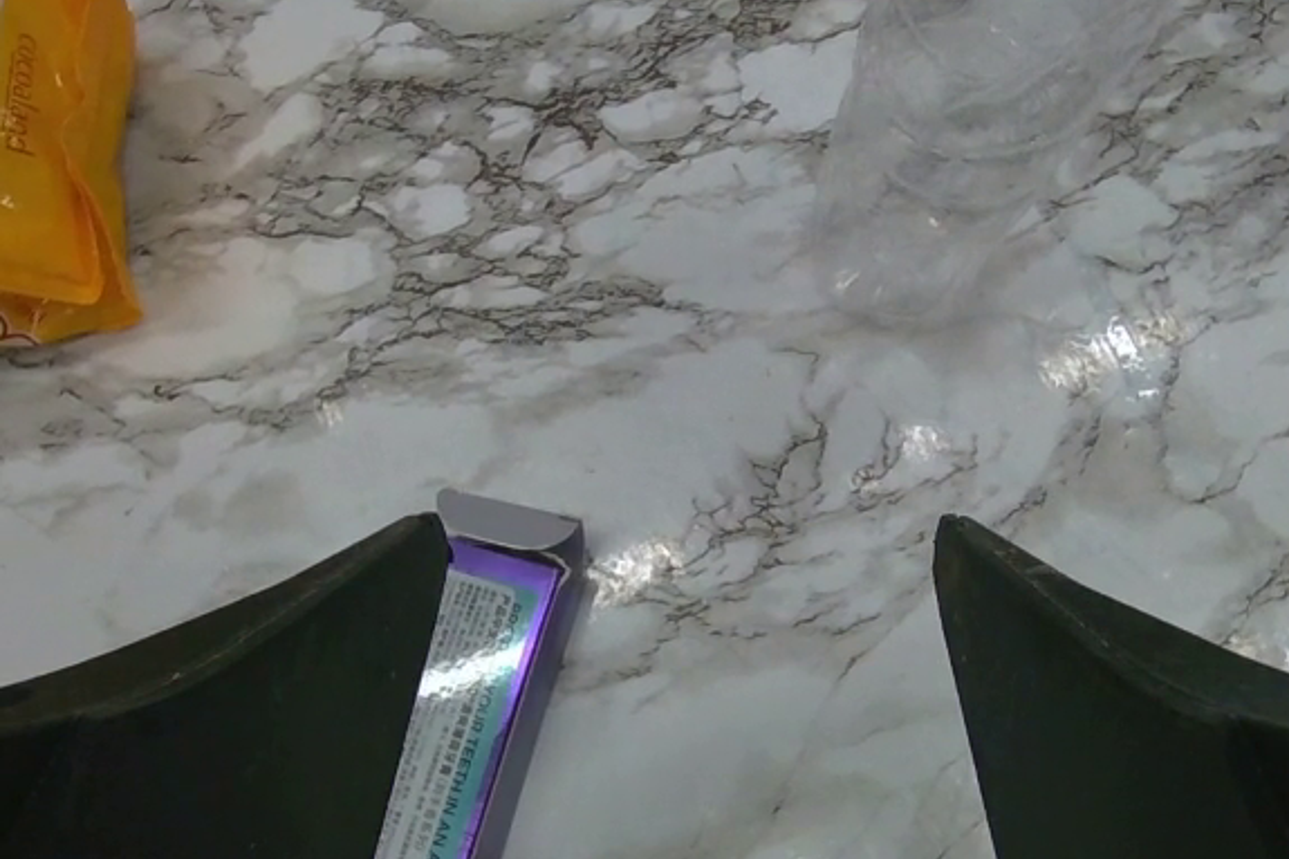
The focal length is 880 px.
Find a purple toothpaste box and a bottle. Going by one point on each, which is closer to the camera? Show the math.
Purple toothpaste box: at (483, 730), depth: about 25.2 cm
Bottle: at (1009, 10), depth: about 17.3 cm
Compare the depths: 17.3 < 25.2
Closer to the camera: bottle
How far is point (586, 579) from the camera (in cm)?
30.3
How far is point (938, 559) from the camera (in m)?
0.15
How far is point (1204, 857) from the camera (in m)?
0.07
